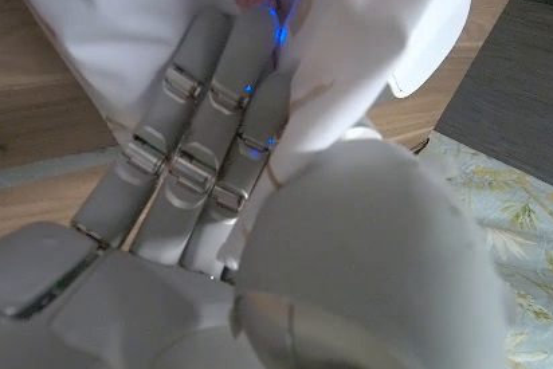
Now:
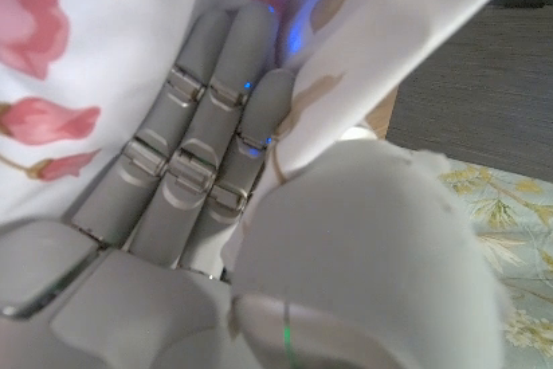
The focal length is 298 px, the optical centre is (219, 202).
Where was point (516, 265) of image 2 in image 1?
[520, 258]
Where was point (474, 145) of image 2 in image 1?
[531, 162]
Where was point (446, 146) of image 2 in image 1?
[501, 156]
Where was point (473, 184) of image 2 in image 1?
[507, 185]
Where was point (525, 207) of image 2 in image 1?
[549, 215]
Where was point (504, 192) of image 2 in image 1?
[534, 198]
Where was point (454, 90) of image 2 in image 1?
[528, 100]
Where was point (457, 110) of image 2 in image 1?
[524, 122]
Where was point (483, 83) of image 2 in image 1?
out of view
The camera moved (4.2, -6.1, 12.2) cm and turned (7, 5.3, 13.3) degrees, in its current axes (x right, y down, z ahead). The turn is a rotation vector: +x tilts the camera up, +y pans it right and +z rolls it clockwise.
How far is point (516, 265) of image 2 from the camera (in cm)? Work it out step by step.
In image 1: (520, 258)
Lens distortion: small
With the camera's turn undone = (520, 258) rotated by (-7, -5.3, -13.3) degrees = (481, 226)
Shift in y = 226 - 265 = -39 px
Pixels from centre = 226 - 202 = 24 px
Depth = (focal length * move down - pixels from centre * move ahead) / shift = (298 * (-6.1) - 24 * 12.2) / (-39) = (-1817.8 - 292.8) / (-39) = -2110.6 / (-39) = 54.1 cm
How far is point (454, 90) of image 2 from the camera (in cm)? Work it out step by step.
In image 1: (528, 100)
Lens distortion: small, but non-square pixels can throw off triangulation
Estimated depth: about 150.4 cm
